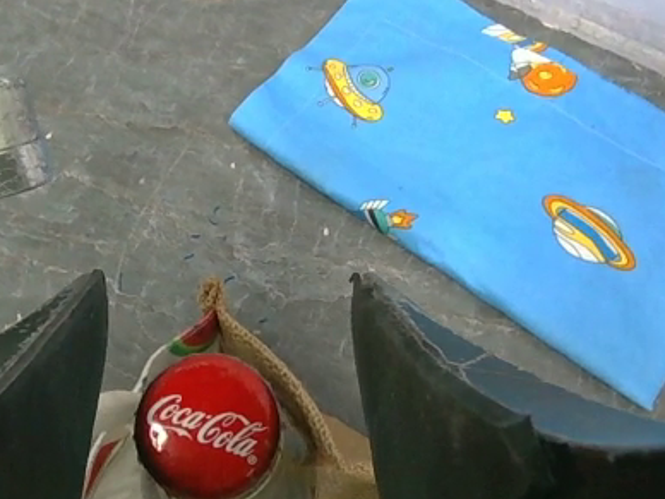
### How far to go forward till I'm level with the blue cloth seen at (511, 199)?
Approximately 0.176 m.

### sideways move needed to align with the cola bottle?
0.004 m to the left or so.

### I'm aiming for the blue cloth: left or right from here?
Right, that's it.

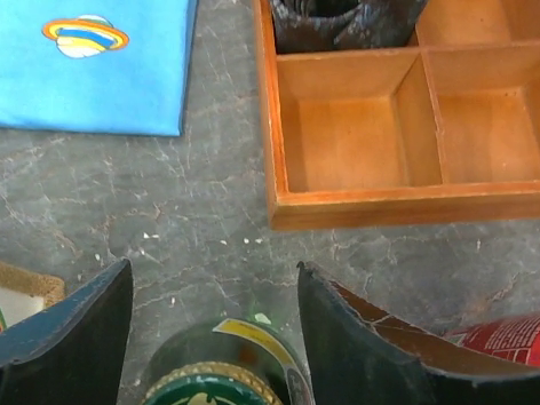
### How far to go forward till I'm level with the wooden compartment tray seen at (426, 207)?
Approximately 0.074 m.

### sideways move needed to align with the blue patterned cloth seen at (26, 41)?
0.130 m to the left or so.

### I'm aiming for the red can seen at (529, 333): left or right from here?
Right, that's it.

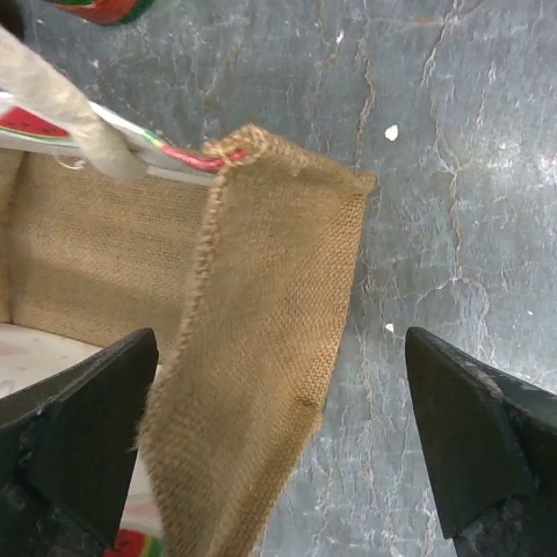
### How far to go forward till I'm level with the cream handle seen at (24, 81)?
Approximately 0.012 m.

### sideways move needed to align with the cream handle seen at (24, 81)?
0.052 m to the left or so.

